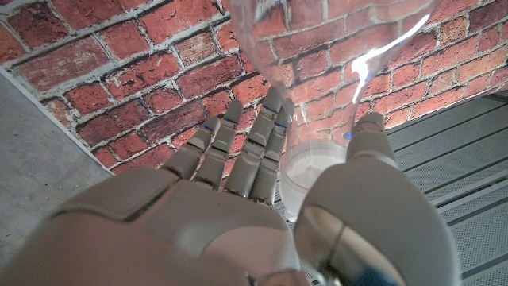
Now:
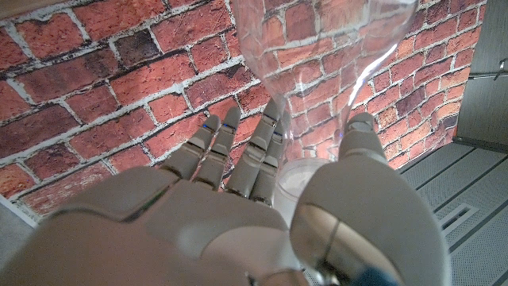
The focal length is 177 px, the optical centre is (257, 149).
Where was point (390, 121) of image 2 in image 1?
[454, 37]
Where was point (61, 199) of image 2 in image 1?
[57, 77]
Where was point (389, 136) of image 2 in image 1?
[446, 60]
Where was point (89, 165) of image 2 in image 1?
[80, 39]
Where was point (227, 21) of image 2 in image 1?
out of view
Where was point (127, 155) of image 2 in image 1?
[121, 33]
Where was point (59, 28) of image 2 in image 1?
out of view
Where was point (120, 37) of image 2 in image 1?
out of view
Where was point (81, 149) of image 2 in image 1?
[67, 16]
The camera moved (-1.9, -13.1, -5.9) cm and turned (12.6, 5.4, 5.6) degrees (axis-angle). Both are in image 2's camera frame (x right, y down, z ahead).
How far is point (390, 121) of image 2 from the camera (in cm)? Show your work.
In image 1: (454, 37)
Lens distortion: small, but non-square pixels can throw off triangulation
Estimated depth ≈ 70.8 cm
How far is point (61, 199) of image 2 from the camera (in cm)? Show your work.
In image 1: (57, 77)
Lens distortion: small, but non-square pixels can throw off triangulation
Estimated depth ≈ 43.4 cm
